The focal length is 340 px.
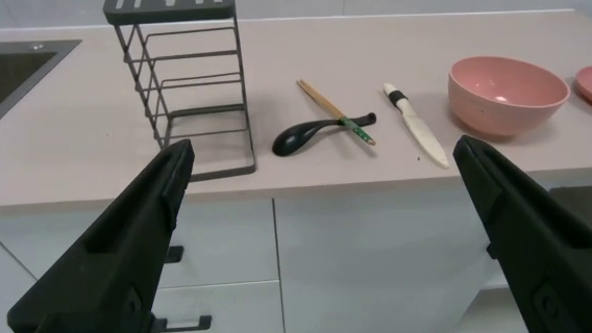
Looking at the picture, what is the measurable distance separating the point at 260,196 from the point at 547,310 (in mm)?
340

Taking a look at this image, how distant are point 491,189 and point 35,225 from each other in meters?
0.512

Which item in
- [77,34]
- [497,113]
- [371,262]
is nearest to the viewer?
[497,113]

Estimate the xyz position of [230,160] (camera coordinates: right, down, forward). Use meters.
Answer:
(-0.083, -0.007, 0.433)

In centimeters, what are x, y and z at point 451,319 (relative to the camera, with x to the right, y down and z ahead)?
(34.6, 34.2, 74.1)

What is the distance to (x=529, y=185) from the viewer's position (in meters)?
0.098

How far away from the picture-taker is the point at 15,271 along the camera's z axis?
0.498m

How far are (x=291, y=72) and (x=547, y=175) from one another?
0.429 metres

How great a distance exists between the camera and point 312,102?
543mm

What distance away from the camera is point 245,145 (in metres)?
0.456

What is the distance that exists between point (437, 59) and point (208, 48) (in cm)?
46.5

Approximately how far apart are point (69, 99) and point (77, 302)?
61.0 centimetres

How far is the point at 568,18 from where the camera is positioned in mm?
864

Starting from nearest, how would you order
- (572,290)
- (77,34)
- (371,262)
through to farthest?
1. (572,290)
2. (371,262)
3. (77,34)

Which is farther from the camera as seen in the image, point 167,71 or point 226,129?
point 167,71

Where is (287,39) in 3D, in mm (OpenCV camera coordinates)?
(-20, -281, 754)

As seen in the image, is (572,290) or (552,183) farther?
(552,183)

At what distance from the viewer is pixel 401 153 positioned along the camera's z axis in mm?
444

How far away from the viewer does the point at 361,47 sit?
71.6 cm

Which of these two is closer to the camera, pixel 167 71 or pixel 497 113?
pixel 497 113

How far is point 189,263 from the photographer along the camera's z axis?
1.666ft

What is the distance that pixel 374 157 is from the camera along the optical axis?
1.435ft

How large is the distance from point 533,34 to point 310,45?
0.528 m
